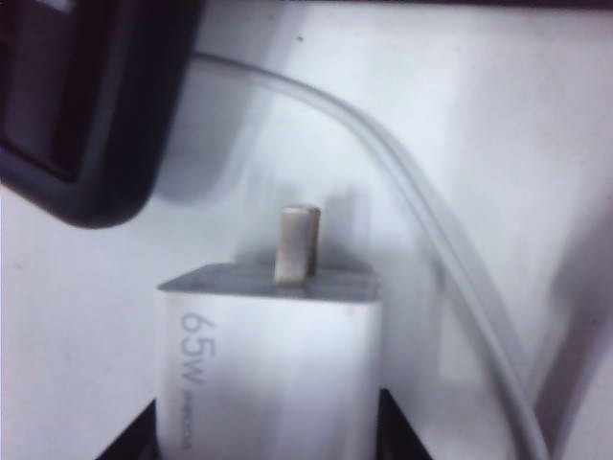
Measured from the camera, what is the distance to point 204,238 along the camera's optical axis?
0.371 ft

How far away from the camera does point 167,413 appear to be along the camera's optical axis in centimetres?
7.8

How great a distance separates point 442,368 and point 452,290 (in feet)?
0.06

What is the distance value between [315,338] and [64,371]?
9.9 cm

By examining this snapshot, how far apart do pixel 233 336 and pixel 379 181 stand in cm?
4.7

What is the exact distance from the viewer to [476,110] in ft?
0.30

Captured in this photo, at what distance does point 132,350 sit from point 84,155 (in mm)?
64

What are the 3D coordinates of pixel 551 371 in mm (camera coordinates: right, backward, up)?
(51, -93, -30)

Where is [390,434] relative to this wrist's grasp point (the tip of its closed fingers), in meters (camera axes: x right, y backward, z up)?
(0.024, 0.013, -0.002)

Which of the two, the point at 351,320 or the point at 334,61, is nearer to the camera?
the point at 351,320

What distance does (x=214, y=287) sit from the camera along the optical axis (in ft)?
0.26

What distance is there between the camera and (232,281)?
86mm

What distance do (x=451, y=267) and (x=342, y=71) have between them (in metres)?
0.05

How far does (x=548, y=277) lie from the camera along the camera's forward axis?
0.09m

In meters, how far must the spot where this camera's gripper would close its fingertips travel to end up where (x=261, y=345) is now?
0.03

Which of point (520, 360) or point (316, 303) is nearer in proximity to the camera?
point (316, 303)

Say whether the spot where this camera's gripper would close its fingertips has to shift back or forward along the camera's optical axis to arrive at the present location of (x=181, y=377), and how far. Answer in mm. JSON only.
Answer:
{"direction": "back", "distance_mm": 18}

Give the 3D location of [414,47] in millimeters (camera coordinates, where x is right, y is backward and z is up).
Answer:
(22, -93, 39)

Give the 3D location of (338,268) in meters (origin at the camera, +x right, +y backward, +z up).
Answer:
(0.006, -0.104, -0.010)

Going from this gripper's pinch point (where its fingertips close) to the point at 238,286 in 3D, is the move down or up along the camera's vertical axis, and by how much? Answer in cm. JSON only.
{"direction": "up", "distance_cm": 2.6}

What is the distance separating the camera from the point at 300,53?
3.96 inches

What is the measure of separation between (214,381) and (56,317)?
81 millimetres

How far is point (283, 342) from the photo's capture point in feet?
0.25

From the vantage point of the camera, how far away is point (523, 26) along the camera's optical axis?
0.09 m

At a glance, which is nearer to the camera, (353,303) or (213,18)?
(353,303)
